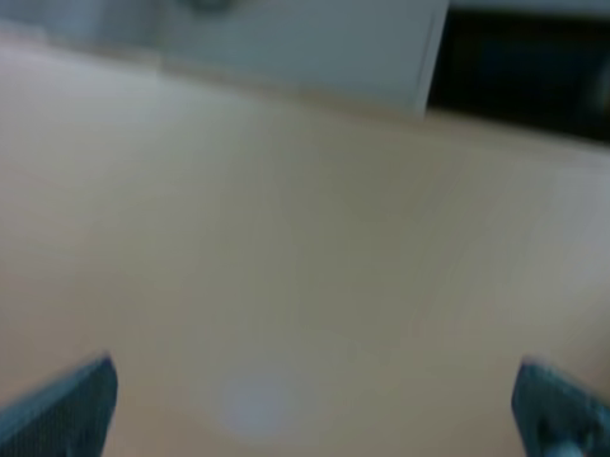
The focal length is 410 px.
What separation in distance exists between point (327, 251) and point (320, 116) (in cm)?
23.7

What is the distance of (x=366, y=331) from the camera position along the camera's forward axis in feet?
2.221

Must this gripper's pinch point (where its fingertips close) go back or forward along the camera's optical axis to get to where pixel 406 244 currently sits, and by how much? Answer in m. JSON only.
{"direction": "forward", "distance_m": 0.580}

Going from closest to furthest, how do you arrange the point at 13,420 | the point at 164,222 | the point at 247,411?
the point at 13,420
the point at 247,411
the point at 164,222

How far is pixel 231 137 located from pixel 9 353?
0.606 meters

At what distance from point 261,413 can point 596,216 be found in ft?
2.055

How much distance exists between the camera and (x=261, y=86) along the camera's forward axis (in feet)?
2.444

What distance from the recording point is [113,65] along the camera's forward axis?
80.8cm

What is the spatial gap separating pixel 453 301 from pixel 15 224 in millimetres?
839

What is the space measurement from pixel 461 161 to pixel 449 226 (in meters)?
0.108

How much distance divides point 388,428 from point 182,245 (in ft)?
1.539

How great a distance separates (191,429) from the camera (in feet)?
2.374

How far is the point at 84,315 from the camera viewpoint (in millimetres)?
782

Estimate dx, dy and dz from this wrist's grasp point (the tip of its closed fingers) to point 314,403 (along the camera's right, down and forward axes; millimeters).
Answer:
(14, 256, 589)

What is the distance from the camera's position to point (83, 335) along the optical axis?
2.557 ft

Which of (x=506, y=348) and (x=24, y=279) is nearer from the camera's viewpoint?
(x=506, y=348)

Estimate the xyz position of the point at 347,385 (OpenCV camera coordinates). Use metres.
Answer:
(0.071, 0.258, 0.675)

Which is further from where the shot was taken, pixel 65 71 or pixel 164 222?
pixel 65 71

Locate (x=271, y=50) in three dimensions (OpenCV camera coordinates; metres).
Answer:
(-0.118, -0.634, 1.462)

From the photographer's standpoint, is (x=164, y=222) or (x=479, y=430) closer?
(x=479, y=430)

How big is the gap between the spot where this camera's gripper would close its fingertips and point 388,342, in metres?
0.609

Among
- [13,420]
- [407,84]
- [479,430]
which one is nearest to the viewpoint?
[13,420]

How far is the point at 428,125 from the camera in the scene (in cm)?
67.9

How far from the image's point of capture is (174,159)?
76.7cm

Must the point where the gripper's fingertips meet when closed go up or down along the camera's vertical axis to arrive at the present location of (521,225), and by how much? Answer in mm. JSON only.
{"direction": "up", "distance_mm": 40}

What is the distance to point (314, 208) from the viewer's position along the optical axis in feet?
2.325

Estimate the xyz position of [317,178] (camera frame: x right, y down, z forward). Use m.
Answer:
(0.022, -0.087, 0.712)
